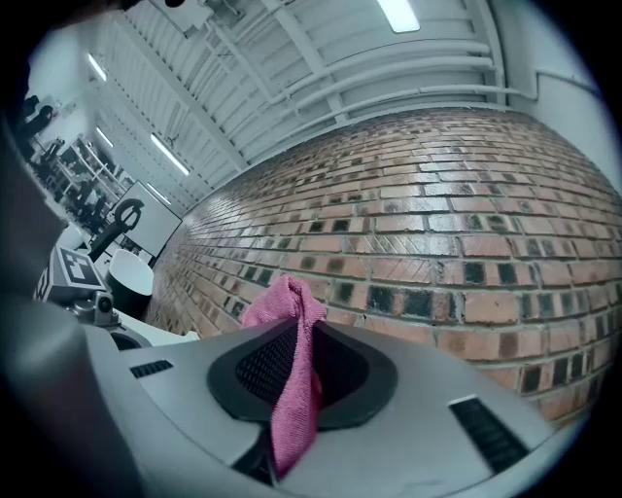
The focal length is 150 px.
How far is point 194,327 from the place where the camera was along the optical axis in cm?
45.5

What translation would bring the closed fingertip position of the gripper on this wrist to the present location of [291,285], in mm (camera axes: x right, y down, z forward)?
(-5, -22, 9)

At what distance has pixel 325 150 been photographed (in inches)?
32.26

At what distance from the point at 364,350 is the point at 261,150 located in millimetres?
2484

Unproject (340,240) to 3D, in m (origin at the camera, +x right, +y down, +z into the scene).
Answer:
(0.088, -0.016, 0.368)

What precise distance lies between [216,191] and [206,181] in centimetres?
112.1

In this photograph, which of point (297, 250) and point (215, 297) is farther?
point (215, 297)

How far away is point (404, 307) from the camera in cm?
21.6

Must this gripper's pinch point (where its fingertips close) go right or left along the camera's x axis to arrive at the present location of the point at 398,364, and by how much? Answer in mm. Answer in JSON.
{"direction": "right", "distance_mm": 48}

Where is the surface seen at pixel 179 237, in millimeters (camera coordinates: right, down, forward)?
(-1873, -135, 1773)

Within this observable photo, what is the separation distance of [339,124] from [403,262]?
1.491m

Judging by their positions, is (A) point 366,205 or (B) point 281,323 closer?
(B) point 281,323

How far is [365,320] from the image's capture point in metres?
0.237

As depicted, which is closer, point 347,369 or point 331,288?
point 347,369

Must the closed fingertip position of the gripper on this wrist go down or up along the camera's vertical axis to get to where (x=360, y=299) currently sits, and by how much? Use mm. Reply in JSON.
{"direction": "down", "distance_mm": 47}

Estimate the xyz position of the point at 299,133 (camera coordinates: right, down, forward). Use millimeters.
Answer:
(-67, -1200, 1330)

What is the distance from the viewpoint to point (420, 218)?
0.948 ft

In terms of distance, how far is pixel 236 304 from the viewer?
41.5 centimetres

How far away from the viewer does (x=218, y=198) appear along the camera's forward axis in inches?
64.82

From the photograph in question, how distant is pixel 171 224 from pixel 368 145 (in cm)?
327.1

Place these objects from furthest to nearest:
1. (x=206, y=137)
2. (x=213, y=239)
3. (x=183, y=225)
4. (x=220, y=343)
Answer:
(x=183, y=225)
(x=206, y=137)
(x=213, y=239)
(x=220, y=343)

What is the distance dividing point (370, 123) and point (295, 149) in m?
0.670

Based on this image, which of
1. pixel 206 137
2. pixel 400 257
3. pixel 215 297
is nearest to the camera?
pixel 400 257

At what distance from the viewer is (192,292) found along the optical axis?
0.613 m

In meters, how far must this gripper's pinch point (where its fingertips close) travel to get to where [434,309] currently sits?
0.241

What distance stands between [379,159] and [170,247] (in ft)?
9.227

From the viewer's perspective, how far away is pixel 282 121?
1.461 meters
